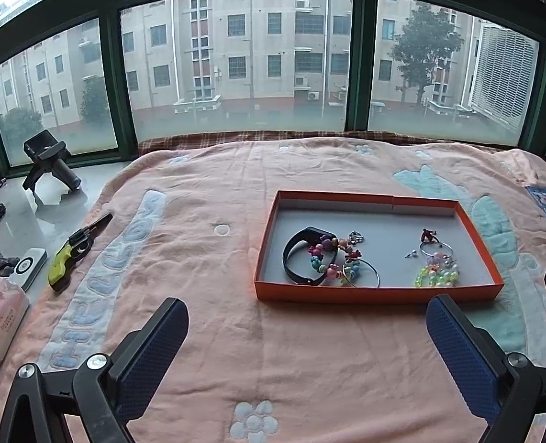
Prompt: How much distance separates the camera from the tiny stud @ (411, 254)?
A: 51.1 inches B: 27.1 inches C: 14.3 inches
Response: C: 14.3 inches

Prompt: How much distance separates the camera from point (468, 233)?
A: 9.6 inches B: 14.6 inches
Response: B: 14.6 inches

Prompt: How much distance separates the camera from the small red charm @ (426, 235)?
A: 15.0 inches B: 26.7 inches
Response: A: 15.0 inches

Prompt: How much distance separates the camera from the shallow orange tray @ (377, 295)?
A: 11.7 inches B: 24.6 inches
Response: A: 11.7 inches

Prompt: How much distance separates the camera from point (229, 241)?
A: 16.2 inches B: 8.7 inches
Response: A: 16.2 inches

